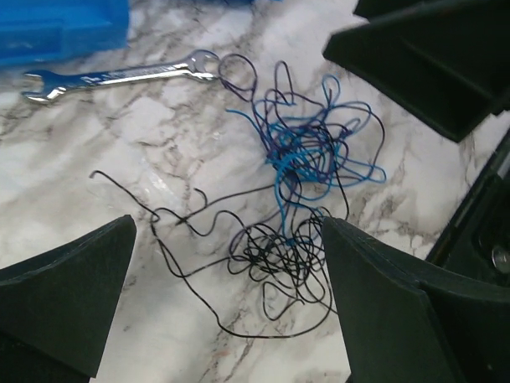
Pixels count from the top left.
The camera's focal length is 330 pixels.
The gap from the gripper tips to the small silver wrench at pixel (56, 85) is around 0.175 m.
